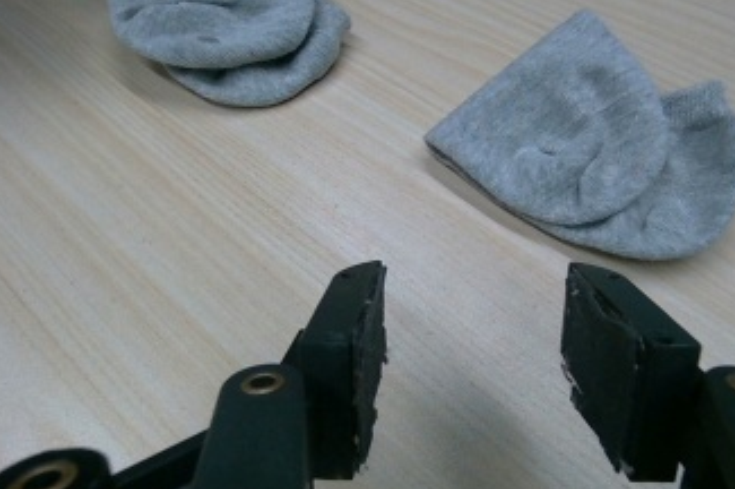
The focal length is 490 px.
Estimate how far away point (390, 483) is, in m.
0.117
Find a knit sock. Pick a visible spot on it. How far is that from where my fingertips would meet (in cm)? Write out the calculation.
Where the fingertips would meet: at (470, 297), depth ≈ 11.2 cm
Knit sock: at (254, 84), depth ≈ 18.4 cm
Ahead = object depth - fingertip depth = 18.4 - 11.2 = 7.2 cm
Right of the fingertips ≈ -7.5 cm
Down from the fingertips ≈ -7.5 cm
Distance = √(ahead² + right² + down²) = √(7.2² + (-7.5)² + (-7.5)²) = 12.8 cm
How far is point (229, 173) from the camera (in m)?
0.169
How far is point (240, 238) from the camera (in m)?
0.154
